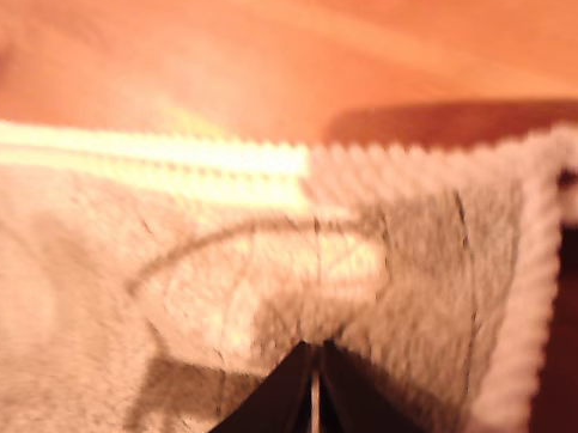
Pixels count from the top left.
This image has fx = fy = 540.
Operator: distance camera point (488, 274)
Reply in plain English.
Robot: The z-distance from the camera to point (488, 274) is 131 millimeters.
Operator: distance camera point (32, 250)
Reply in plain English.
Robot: The z-distance from the camera to point (32, 250) is 215 millimeters.
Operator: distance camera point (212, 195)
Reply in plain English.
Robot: The z-distance from the camera to point (212, 195) is 176 millimeters.
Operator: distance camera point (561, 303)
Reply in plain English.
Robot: The z-distance from the camera to point (561, 303) is 132 millimeters.
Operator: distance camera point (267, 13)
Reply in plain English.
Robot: The z-distance from the camera to point (267, 13) is 181 millimeters.
